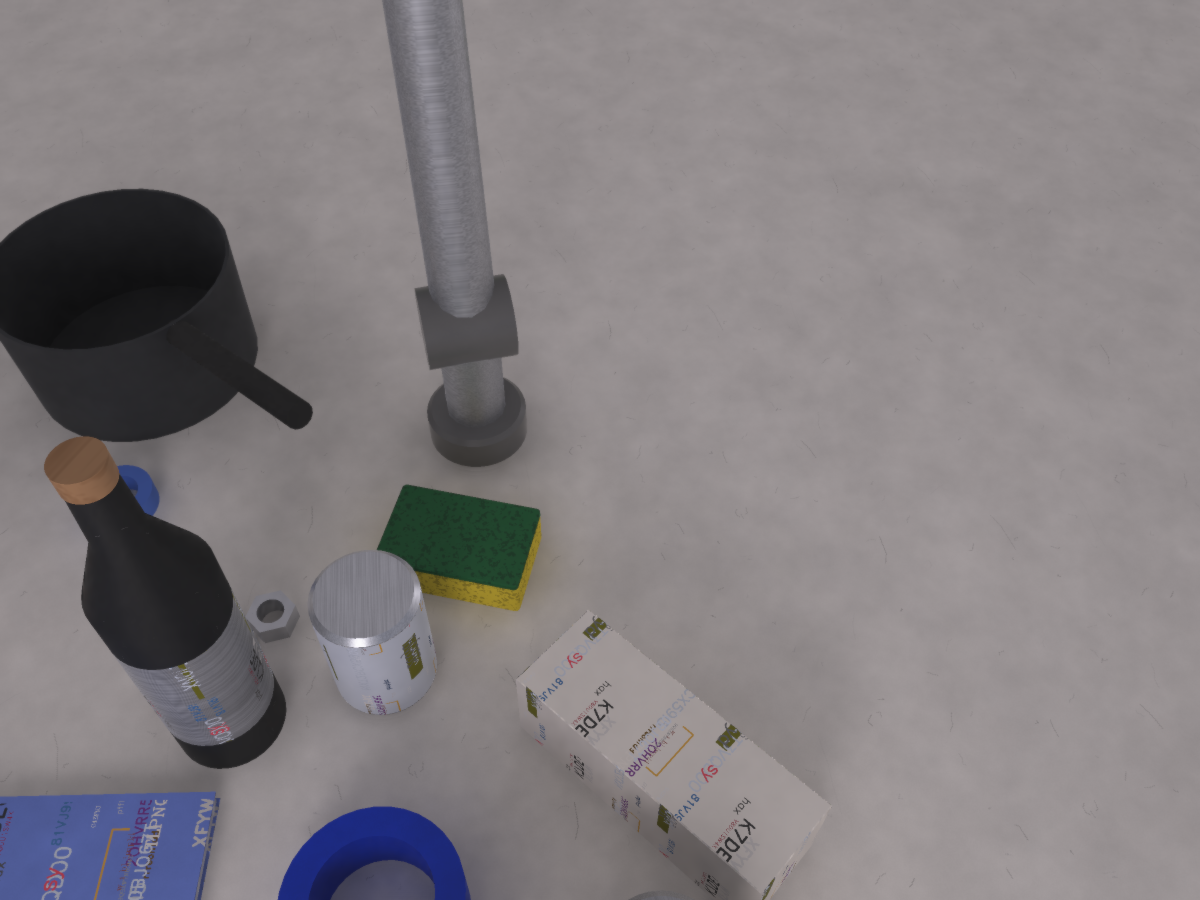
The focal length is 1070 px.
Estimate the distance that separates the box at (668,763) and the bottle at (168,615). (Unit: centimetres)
It's about 31.0 cm.
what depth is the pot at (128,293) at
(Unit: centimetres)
Around 102.4 cm.
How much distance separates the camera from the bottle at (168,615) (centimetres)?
That's 59.3 cm.
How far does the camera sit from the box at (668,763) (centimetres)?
Roughly 66.7 cm.
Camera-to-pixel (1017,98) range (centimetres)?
I'd estimate 125.4 cm.
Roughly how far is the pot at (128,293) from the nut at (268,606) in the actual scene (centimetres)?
That's roughly 39.9 cm.
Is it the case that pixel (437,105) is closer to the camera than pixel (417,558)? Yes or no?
Yes.
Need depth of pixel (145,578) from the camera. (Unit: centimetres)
The camera is 57.8 cm from pixel (145,578).
